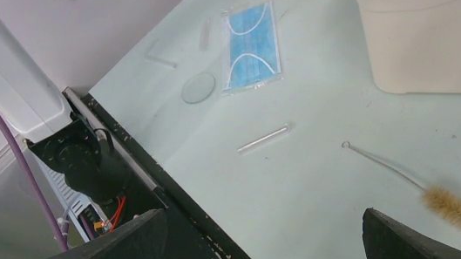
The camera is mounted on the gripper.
Pushing the white tub located at column 448, row 29 to the pale blue square packet moves it, in depth from the camera, farther
To reach the white tub located at column 448, row 29, the pale blue square packet would have to move horizontally in the image, toward the right.
